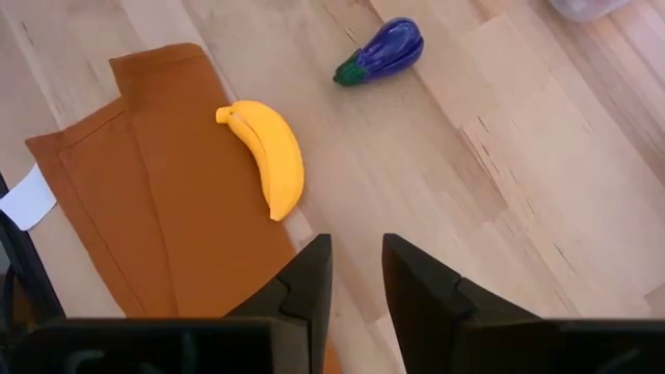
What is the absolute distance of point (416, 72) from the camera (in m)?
0.278

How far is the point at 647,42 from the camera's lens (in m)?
0.277

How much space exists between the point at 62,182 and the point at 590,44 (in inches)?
17.71

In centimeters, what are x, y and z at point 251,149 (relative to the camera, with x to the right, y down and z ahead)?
(-5.8, -3.0, 24.8)

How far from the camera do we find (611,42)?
10.93 inches

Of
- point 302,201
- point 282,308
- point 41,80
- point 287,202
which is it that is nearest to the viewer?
point 282,308

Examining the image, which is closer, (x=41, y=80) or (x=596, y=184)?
(x=596, y=184)

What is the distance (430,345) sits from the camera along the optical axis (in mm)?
70

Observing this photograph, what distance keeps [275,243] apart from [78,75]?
0.227 meters

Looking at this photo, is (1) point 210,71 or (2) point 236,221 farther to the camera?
(1) point 210,71

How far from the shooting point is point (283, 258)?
0.252 metres

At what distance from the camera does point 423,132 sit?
0.888ft

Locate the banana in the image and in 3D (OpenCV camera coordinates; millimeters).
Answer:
[267, 156], at (-46, -24, 244)

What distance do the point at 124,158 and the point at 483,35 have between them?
1.034ft

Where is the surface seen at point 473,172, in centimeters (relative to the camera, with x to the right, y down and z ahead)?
(11.3, -1.3, 26.5)

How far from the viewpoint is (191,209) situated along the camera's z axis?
0.259 m

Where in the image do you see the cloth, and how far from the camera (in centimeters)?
[155,197], 26.2 centimeters

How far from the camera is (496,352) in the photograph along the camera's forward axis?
48mm

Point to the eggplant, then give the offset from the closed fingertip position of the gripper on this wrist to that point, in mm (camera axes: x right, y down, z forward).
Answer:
(382, 51), offset (29, -123, 144)

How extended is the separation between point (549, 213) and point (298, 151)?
199 mm
